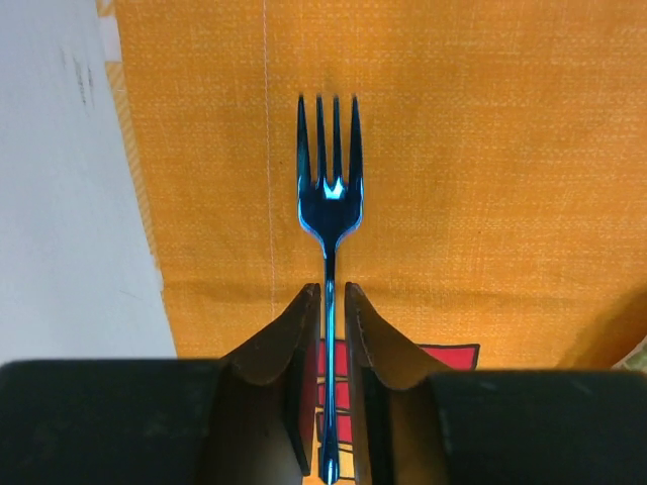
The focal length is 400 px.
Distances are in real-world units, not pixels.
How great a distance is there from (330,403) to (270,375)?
0.120 m

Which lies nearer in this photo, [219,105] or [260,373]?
[260,373]

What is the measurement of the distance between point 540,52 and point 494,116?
22mm

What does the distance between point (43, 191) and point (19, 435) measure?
0.154m

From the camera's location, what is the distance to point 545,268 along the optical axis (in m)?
0.156

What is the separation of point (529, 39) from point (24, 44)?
16.3cm

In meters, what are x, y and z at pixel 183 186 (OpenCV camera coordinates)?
(-0.055, -0.021, 0.149)

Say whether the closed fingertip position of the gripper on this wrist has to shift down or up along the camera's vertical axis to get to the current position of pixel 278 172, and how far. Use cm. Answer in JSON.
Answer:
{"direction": "up", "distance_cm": 4.5}

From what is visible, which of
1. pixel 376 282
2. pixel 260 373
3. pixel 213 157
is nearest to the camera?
pixel 260 373

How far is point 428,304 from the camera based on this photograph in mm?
166

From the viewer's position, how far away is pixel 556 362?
0.177 metres

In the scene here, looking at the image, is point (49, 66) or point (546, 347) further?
point (546, 347)

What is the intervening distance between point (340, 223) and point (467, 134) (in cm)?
5.4

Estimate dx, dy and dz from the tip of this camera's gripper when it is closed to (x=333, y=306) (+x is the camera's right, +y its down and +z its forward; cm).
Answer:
(0.1, 0.7, 1.3)

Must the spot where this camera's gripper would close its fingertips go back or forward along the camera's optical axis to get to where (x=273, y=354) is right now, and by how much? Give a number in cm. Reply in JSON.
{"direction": "back", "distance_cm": 6.7}

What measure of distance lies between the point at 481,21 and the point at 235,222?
10.8cm

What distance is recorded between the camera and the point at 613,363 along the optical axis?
17.3 centimetres

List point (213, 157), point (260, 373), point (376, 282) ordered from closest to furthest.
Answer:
point (260, 373) < point (213, 157) < point (376, 282)

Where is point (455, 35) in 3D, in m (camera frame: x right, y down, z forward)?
(0.039, -0.064, 0.121)

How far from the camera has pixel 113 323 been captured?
18.1 centimetres

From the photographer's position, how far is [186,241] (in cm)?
15.9

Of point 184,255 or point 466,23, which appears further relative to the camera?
point 184,255

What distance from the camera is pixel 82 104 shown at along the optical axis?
13.7 cm

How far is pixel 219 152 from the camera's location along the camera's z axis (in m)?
0.142

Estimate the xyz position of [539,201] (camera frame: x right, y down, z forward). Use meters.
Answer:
(0.077, -0.015, 0.143)

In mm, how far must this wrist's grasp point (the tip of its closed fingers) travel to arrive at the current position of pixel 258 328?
47

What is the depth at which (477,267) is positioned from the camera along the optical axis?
0.157 m
